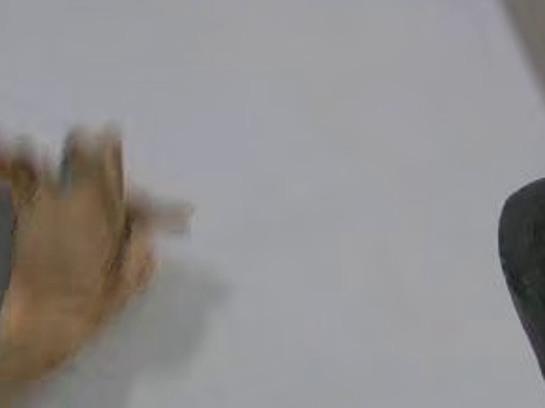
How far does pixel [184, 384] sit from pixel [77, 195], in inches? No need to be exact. Roughly 2 inches
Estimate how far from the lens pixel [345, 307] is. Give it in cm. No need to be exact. Roughly 24 centimeters
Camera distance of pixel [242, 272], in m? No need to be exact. Roughly 0.24 meters
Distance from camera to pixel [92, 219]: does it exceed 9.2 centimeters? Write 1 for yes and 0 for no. 1
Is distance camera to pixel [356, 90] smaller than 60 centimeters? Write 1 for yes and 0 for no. 1
